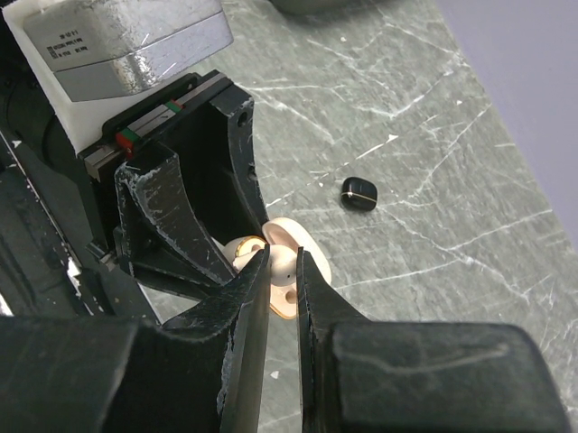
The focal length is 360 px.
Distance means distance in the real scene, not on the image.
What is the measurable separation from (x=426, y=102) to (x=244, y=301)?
0.62 metres

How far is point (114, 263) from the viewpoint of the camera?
0.19 m

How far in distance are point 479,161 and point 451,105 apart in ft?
0.37

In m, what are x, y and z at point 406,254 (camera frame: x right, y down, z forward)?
(0.163, 0.059, 0.518)

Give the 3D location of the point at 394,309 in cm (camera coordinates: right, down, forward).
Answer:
(13.5, 13.1, 48.6)

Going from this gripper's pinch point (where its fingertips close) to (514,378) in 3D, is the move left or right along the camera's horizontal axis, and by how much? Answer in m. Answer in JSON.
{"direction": "right", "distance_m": 0.024}

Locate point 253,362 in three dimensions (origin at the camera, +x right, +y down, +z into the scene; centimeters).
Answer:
(-1.1, 3.9, 9.2)

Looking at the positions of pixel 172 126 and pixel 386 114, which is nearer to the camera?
pixel 172 126

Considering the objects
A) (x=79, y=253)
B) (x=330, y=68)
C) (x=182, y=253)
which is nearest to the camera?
(x=182, y=253)

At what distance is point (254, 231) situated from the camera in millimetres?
197

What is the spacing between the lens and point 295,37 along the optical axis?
0.53 metres

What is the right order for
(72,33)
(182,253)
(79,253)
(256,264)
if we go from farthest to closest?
(79,253) → (182,253) → (256,264) → (72,33)

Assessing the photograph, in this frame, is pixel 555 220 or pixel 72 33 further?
pixel 555 220

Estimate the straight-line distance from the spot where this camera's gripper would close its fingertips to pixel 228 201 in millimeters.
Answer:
57

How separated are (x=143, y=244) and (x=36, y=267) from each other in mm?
234

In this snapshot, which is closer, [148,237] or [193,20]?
[193,20]

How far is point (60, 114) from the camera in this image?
0.12m

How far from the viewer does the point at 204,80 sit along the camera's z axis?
6.48 inches

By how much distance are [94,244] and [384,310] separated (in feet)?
1.28

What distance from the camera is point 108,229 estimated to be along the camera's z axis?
0.557 feet

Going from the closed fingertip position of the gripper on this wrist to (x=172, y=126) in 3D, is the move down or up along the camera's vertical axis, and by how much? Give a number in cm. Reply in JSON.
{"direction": "up", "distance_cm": 5.4}

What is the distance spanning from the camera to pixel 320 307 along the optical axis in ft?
0.28

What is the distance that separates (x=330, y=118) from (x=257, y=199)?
14.07 inches

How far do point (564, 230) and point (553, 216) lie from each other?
0.120ft

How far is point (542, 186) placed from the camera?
0.69 metres

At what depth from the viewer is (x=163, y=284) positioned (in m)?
0.19

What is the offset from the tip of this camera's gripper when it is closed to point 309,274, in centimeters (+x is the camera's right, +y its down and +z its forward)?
(1.0, 0.0, -3.7)
